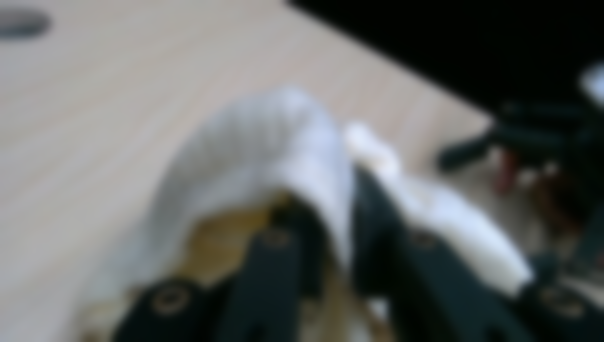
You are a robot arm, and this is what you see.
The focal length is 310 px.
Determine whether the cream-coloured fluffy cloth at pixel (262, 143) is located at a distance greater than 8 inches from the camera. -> nope
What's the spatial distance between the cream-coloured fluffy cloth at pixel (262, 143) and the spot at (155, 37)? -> About 9.6 inches apart.
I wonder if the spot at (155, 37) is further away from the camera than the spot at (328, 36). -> nope
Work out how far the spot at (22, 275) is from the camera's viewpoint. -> That's 5.8 inches.
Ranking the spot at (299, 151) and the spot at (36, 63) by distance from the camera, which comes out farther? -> The spot at (36, 63) is further away.
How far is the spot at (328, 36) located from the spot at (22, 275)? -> Just about 13.4 inches.
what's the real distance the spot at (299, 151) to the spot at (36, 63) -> 9.9 inches
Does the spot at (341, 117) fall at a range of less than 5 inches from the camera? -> nope
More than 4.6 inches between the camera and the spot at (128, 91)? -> yep
